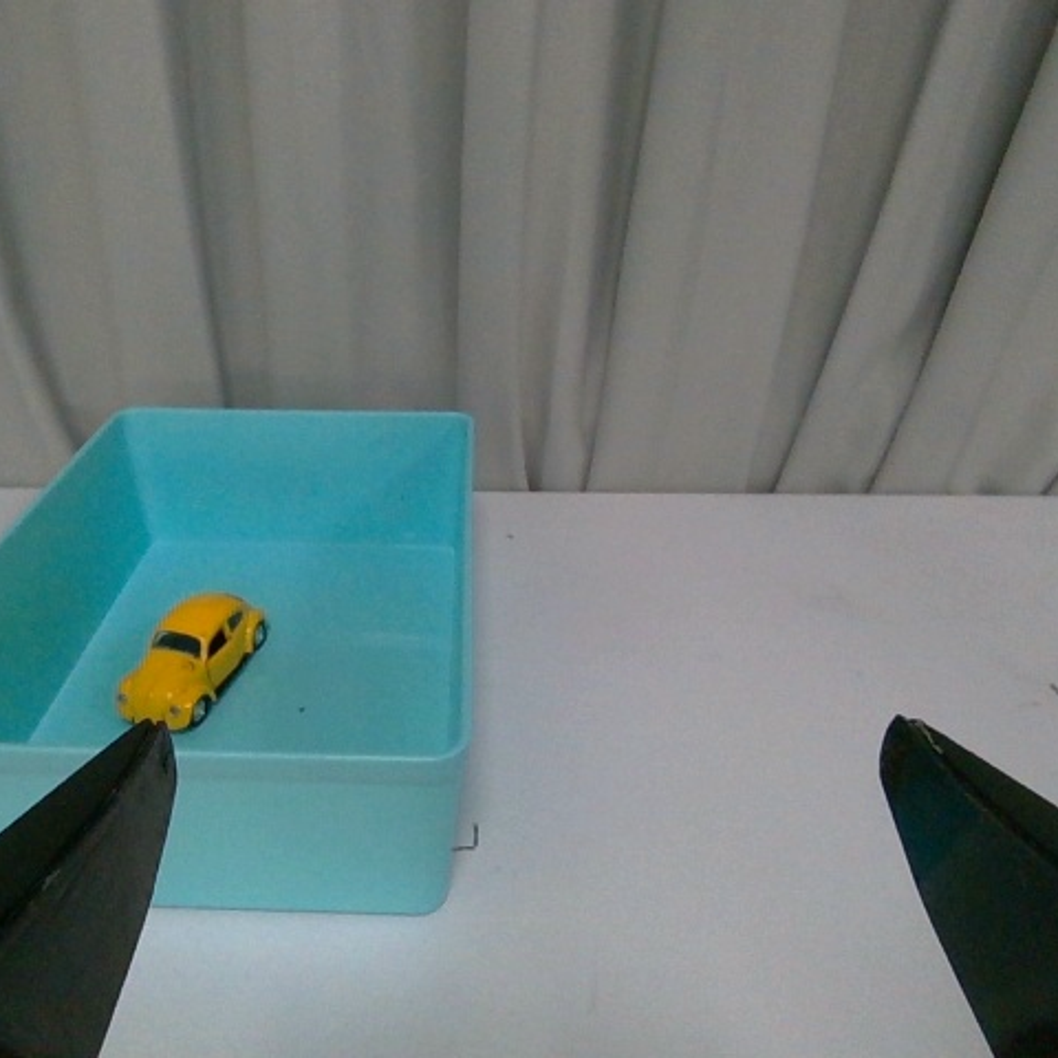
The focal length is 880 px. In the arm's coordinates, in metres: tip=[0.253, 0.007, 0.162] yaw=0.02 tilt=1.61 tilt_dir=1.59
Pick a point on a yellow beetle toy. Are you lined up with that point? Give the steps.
Yellow beetle toy: pixel (195, 655)
Where the gripper would land if lowered straight down: below the picture
Error right in the picture ≈ -0.127 m
Error up in the picture ≈ 0.292 m
Picture right, in the arm's axes = (cos(yaw), sin(yaw)) = (cos(0.02), sin(0.02)) = (1.000, 0.020)
Picture up, in the arm's axes = (-sin(yaw), cos(yaw)) = (-0.020, 1.000)
Move = error right × picture right + error up × picture up = -0.127 × (1.000, 0.020) + 0.292 × (-0.020, 1.000) = (-0.133, 0.289) m
Target = tip + move = (0.253, 0.007) + (-0.133, 0.289) = (0.120, 0.296) m
Distance to move = √((-0.133)² + 0.289²) = 0.318 m
Lined up (within 0.02 m)? 0.318 ≥ 0.02, so no
